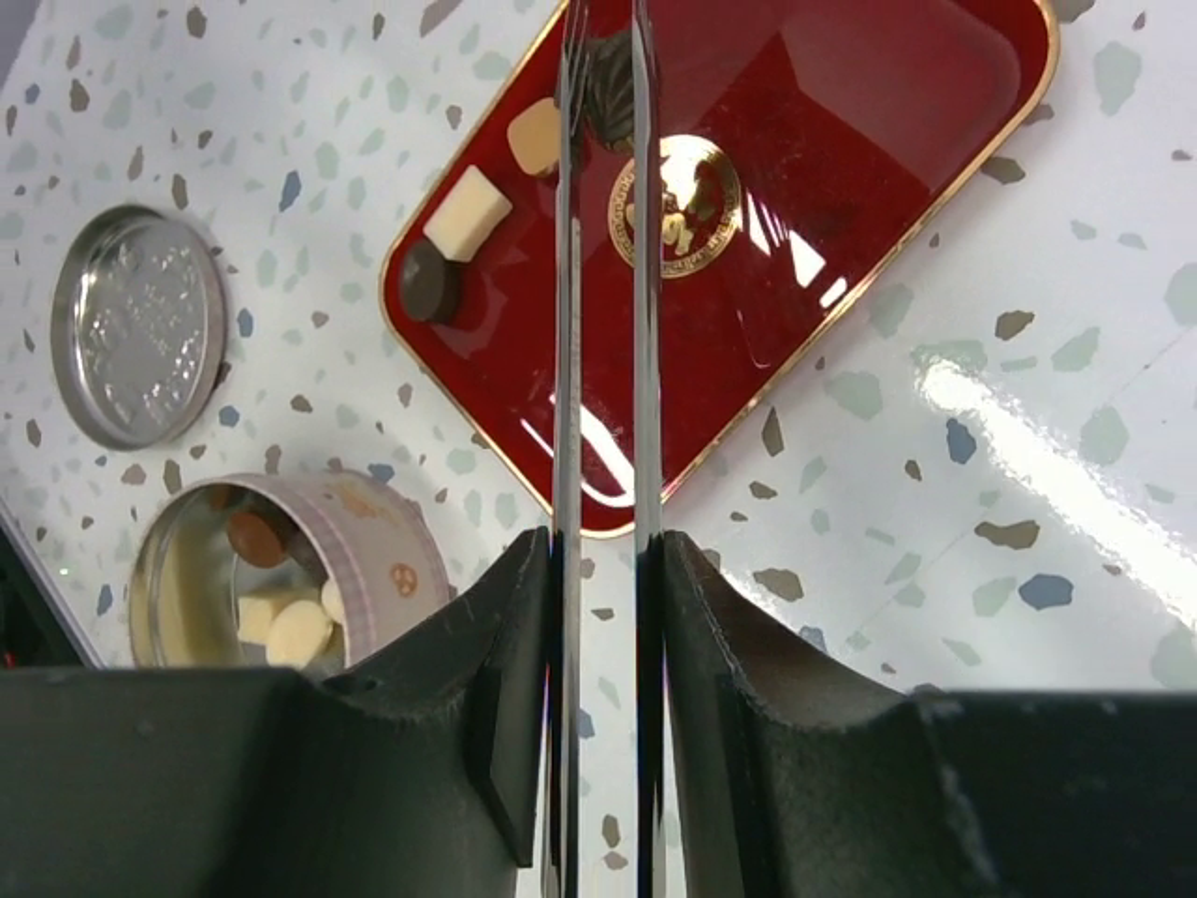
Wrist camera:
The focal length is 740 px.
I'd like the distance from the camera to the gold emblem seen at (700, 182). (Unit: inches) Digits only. 11.3
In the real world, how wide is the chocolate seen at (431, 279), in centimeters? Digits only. 2.5
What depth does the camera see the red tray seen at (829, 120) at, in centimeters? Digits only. 26.7
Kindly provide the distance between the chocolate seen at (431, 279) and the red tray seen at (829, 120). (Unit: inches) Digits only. 6.7
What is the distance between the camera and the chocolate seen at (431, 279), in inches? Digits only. 12.4
